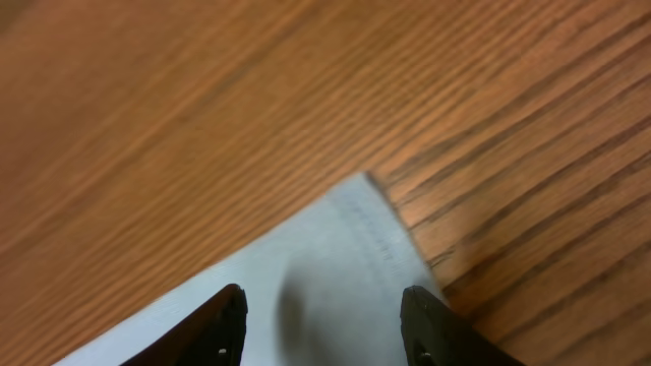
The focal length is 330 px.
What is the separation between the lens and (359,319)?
0.358 feet

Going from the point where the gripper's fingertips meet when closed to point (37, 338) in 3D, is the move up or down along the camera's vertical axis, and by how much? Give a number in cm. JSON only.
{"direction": "down", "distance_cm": 4.0}

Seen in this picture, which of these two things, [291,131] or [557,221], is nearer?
[557,221]

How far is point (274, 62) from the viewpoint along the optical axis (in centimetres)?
14.7

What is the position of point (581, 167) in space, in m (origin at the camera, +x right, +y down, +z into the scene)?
(0.077, -0.004, 0.098)

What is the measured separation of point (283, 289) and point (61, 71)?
0.652 ft

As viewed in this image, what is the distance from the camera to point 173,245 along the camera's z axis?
142mm

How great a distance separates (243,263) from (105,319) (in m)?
0.074

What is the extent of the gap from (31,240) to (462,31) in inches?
9.07

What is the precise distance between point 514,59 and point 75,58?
0.236 m

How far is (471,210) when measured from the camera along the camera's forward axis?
105 millimetres

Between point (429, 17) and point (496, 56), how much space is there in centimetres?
3.0

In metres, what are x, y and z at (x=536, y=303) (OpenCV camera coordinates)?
(0.061, 0.035, 0.094)

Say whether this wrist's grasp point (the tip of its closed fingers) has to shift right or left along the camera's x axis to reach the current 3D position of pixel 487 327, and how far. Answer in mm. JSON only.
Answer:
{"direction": "right", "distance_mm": 49}

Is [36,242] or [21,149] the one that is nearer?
[36,242]

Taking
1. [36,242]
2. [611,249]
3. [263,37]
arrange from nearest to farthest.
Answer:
[611,249]
[263,37]
[36,242]

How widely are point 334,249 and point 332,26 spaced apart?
9.3cm

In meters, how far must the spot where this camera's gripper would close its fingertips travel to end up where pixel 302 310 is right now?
0.025

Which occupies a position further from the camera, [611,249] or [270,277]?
[270,277]

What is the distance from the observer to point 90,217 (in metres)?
0.163

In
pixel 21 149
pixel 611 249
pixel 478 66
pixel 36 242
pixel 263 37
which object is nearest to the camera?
pixel 611 249

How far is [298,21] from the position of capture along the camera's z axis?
14.8cm

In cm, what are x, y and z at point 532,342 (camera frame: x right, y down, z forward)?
(5.9, 4.5, 9.2)

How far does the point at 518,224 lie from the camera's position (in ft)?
0.328

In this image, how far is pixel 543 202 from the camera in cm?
9.9

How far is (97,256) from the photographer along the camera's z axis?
155 millimetres

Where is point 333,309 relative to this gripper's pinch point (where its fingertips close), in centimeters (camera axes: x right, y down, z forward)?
(0.4, 0.9, 1.8)
